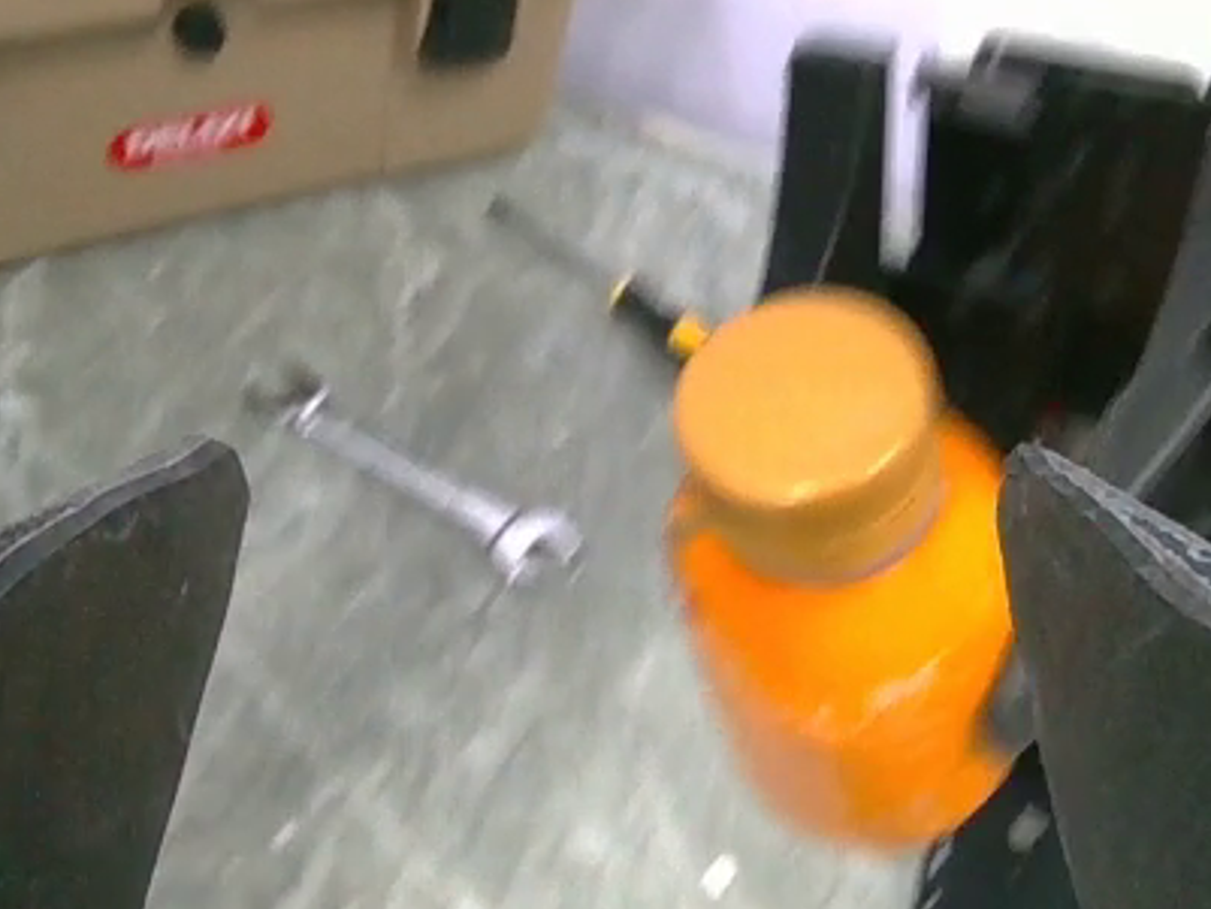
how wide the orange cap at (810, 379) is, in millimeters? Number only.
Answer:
37
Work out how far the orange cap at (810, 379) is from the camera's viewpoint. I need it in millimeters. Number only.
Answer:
196
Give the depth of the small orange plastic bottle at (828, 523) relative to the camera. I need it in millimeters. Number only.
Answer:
188
